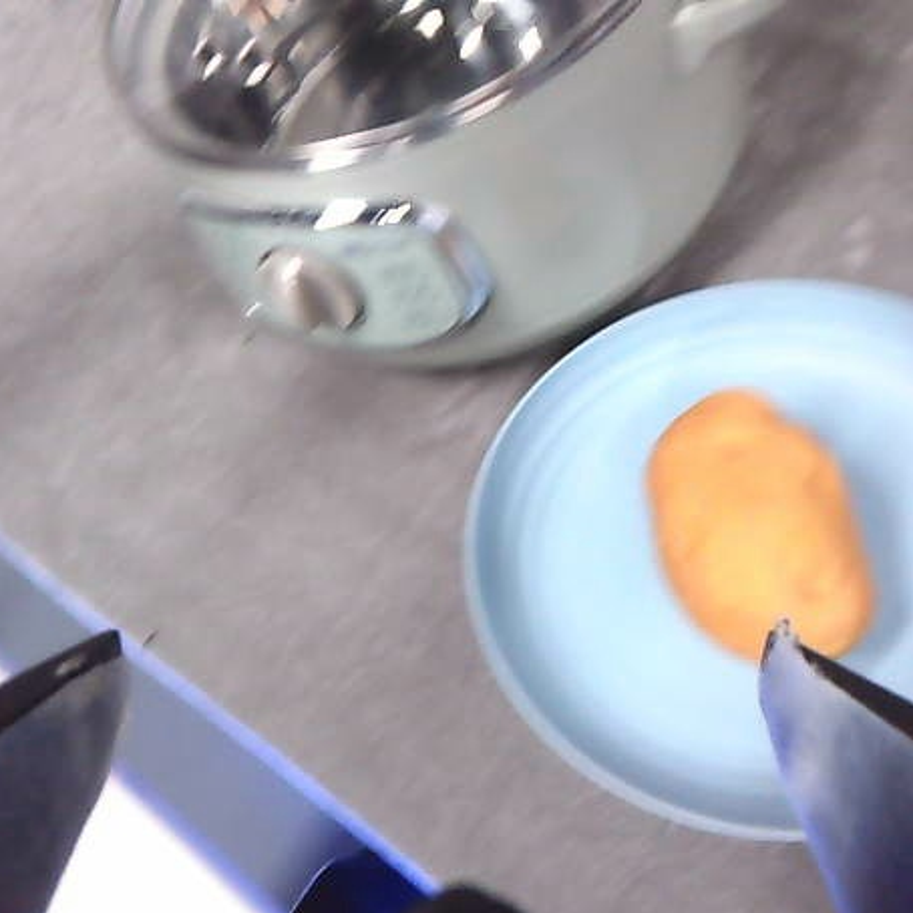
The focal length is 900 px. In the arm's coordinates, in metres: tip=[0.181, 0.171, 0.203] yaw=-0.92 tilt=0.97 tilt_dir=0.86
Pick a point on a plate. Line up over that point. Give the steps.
Plate: pixel (594, 584)
Where the gripper would land: (615, 879)
Gap right in the image ≈ 0.002 m
Gap up in the image ≈ 0.099 m
Image right, in the arm's axes = (cos(yaw), sin(yaw)) = (cos(-0.92), sin(-0.92)) = (0.606, -0.796)
Image up, in the arm's axes = (-sin(yaw), cos(yaw)) = (0.796, 0.606)
Move = gap right * image right + gap up * image up = 0.002 * (0.606, -0.796) + 0.099 * (0.796, 0.606) = (0.080, 0.058) m
New position = tip + move = (0.181, 0.171) + (0.080, 0.058) = (0.261, 0.229) m
Distance to move = sqrt(0.080^2 + 0.058^2) = 0.099 m
Lined up before moving (within 0.02 m)? 0.099 >= 0.02, so no
